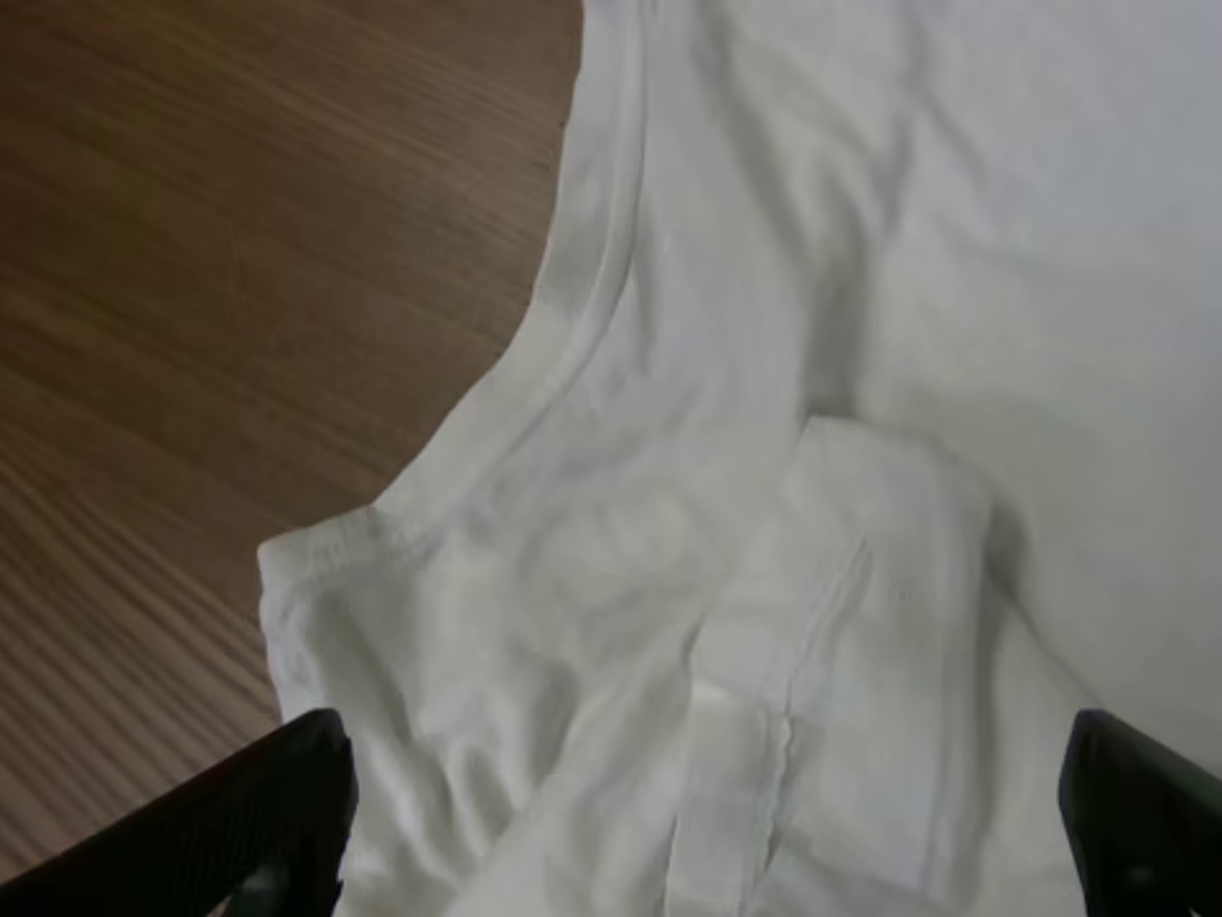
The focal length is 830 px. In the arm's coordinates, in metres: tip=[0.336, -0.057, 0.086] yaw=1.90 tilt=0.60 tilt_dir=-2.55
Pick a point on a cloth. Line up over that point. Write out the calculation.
Cloth: at (994, 421)
Where the gripper would land: (787, 654)
Offset right in the image ≈ 0.048 m
Offset up in the image ≈ 0.054 m
Image right, in the arm's axes = (cos(yaw), sin(yaw)) = (cos(1.90), sin(1.90)) = (-0.323, 0.946)
Image up, in the arm's axes = (-sin(yaw), cos(yaw)) = (-0.946, -0.323)
Move = offset right × image right + offset up × image up = 0.048 × (-0.323, 0.946) + 0.054 × (-0.946, -0.323) = (-0.067, 0.028) m
New position = tip + move = (0.336, -0.057) + (-0.067, 0.028) = (0.269, -0.029) m
Distance to move = √((-0.067)² + 0.028²) = 0.073 m
Already lined up (within 0.02 m)? 0.073 ≥ 0.02, so no
